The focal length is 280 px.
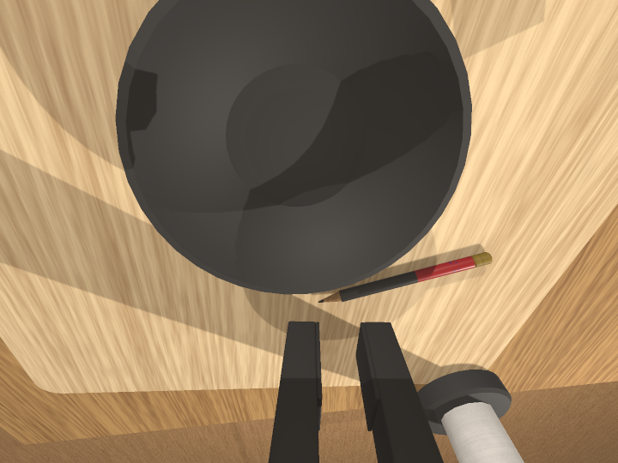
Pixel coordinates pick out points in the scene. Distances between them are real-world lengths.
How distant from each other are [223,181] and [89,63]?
0.068m

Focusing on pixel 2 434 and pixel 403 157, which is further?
pixel 2 434

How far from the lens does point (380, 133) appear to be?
131 mm

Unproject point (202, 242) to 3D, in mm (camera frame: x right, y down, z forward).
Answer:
(-48, 5, 127)

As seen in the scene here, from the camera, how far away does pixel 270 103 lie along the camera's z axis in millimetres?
124

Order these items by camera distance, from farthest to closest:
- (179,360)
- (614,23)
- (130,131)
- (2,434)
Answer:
1. (2,434)
2. (179,360)
3. (614,23)
4. (130,131)

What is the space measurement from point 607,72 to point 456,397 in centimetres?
25.6

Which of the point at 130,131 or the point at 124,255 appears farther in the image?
the point at 124,255

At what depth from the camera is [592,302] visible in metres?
0.229

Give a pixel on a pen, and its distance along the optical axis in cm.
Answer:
[410, 278], 18.6 cm

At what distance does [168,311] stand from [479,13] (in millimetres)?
232

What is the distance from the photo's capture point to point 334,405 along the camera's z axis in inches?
11.20

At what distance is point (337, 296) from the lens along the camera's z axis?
191 millimetres

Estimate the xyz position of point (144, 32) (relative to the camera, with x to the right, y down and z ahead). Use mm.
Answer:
(-45, -55, 78)

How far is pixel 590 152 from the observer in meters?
0.155

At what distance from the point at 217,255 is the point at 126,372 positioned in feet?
0.567

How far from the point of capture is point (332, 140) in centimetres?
13.5

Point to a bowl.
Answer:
[293,135]

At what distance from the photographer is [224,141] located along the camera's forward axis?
0.130m
